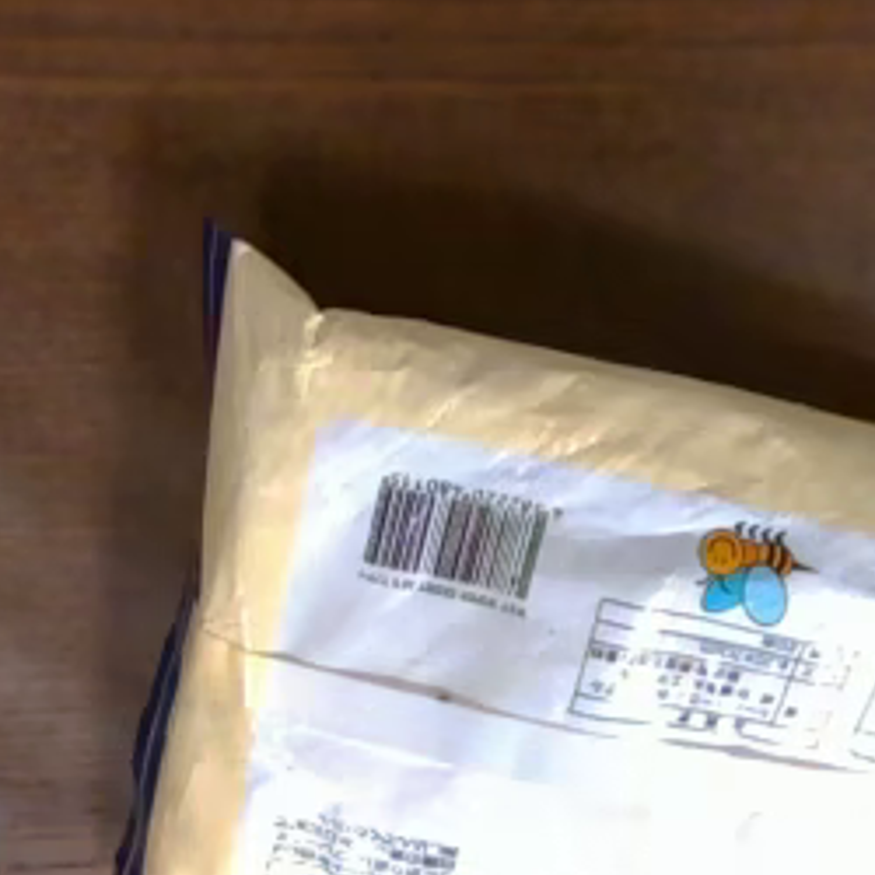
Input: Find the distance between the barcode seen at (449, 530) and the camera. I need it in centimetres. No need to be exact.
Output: The depth is 17 centimetres.
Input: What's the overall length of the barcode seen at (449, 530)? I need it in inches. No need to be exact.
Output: 1 inch or so.
